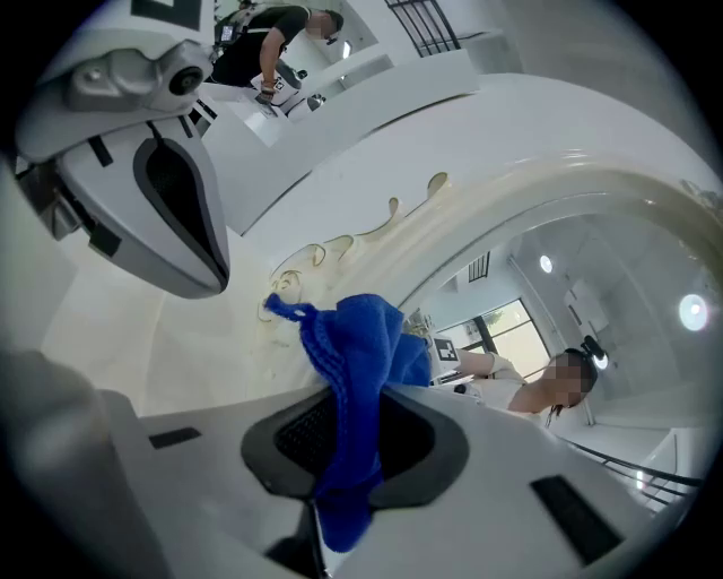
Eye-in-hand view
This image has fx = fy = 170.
(1) The point at (319, 392) — depth (centimeters)? Just the number.
Solution: 8.4
(2) what is the distance from camera to the point at (278, 279) minus the distance to the point at (491, 242)
I need it in centimeters. Just the number.
Solution: 8.0
(3) What's the camera-distance offset of the point at (473, 302) beyond the cloth seen at (356, 362) (centimeters)? Just the number.
Solution: 526.9
(4) Farther one, the point at (505, 284) or the point at (278, 323)?
Solution: point at (505, 284)
(5) What's the range from the camera to the point at (508, 291) (centimeters)? Just the number.
Solution: 477.4
(6) Between the cloth seen at (356, 362) and the point at (473, 302), how far is it (centimeters)? Just the number.
Solution: 657.3
